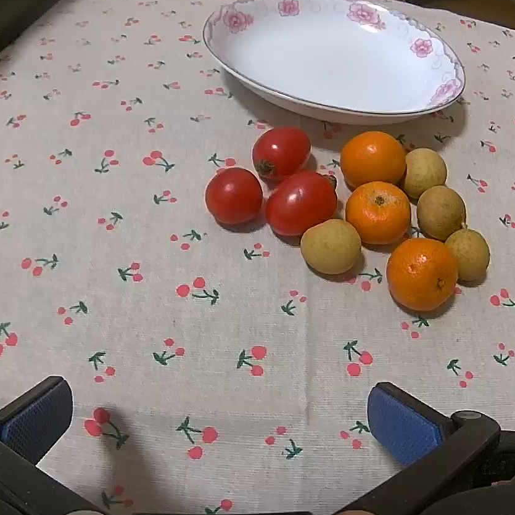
Q1. To tow the cherry-print cloth at pixel (x=47, y=237) closer to the centre of the photo, which side of it should the rope be tied to, right or left?
A1. right

Q2. From the camera's view, to catch the red tomato at pixel (x=304, y=198) before it topples sideways into the orange fruit at pixel (x=421, y=271), put the support on its left or right side?
A2. right

Q3. Would pushing the red tomato at pixel (x=304, y=198) away from the orange fruit at pixel (x=421, y=271) send it rightward in this image?
A3. no

